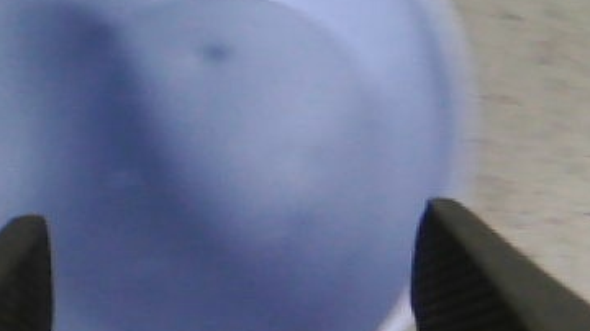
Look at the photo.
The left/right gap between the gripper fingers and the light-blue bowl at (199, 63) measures 0.011 metres to the left.
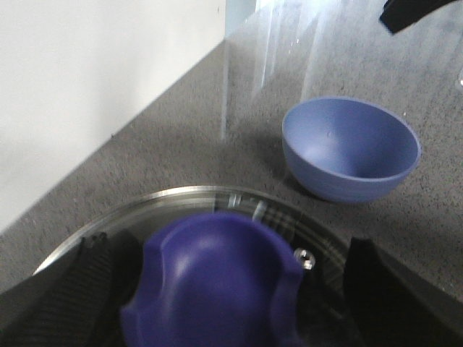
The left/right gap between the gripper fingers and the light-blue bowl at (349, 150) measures 0.155 metres to the right.
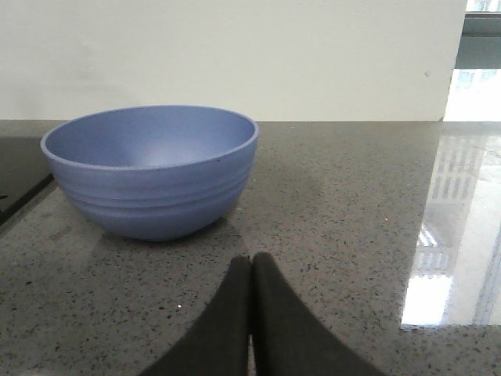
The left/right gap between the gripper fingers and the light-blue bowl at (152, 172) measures 0.055 metres to the left.
